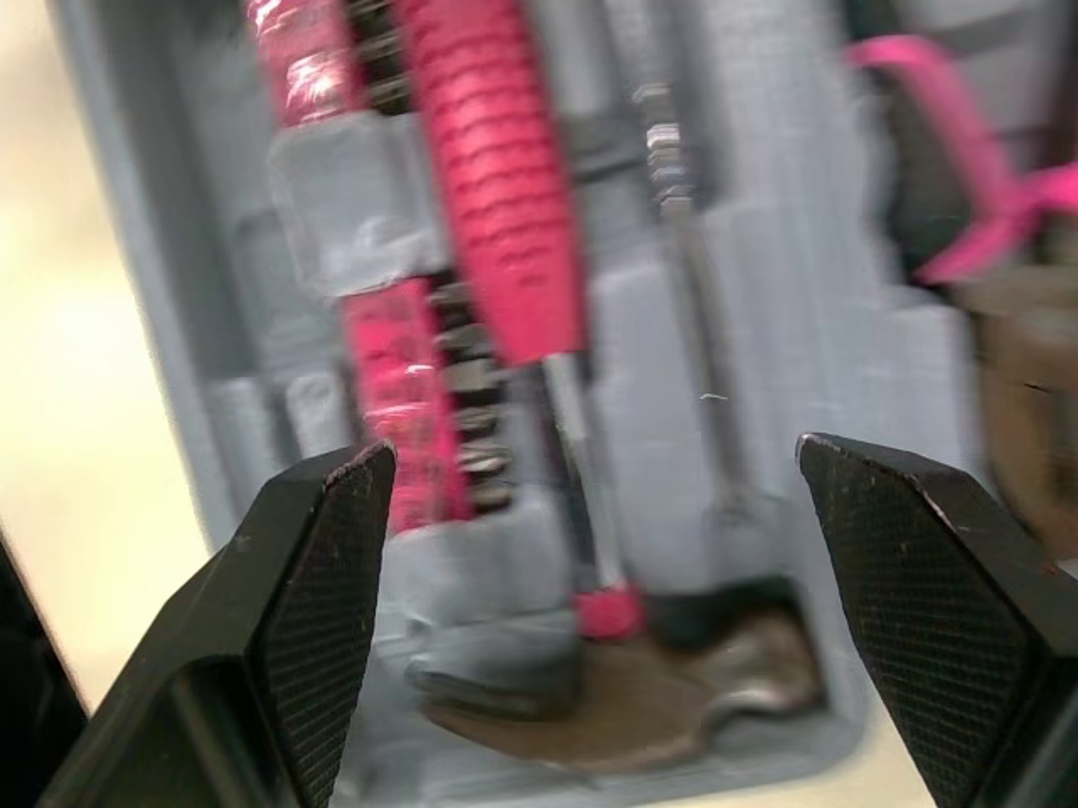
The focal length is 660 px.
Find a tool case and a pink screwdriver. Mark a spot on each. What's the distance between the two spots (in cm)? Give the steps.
Tool case: pixel (851, 352), depth ≈ 11.6 cm
Pink screwdriver: pixel (484, 105), depth ≈ 11.5 cm
Gap across the image ≈ 7.8 cm
Depth gap = 11.6 - 11.5 = 0.1 cm
Total distance = √(gap across the image² + depth gap²) = √(7.8² + 0.1²) = 7.8 cm
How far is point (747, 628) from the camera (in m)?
0.126
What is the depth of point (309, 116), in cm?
12.0
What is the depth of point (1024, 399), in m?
0.114
